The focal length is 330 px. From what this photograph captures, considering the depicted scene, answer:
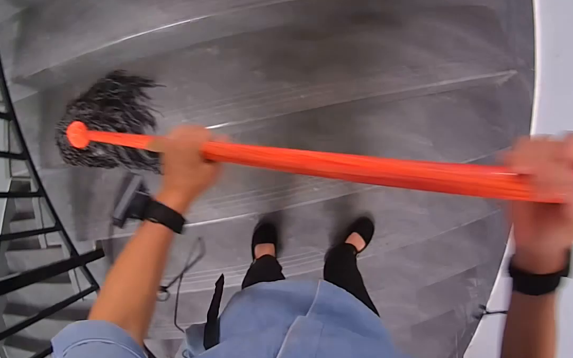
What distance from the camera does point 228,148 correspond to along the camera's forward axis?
0.38 m

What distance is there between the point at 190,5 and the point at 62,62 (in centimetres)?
44.8

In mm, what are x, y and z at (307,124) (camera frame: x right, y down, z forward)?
(63, -160, 945)

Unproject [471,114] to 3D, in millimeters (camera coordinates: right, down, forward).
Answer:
(686, -221, 1052)

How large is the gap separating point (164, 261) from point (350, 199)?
0.84 meters

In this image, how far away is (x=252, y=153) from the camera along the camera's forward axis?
0.36m

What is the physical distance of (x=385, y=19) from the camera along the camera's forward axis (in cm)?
83.3

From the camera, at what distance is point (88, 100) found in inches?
33.08

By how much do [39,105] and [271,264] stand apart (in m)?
0.95

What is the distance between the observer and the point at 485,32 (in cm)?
86.7

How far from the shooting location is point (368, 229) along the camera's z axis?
115.3 cm

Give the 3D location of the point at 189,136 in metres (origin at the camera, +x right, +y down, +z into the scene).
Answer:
(-0.130, -0.055, 0.421)

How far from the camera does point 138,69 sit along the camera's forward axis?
34.81 inches

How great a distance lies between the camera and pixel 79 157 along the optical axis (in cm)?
84.1

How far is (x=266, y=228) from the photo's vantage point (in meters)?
1.18
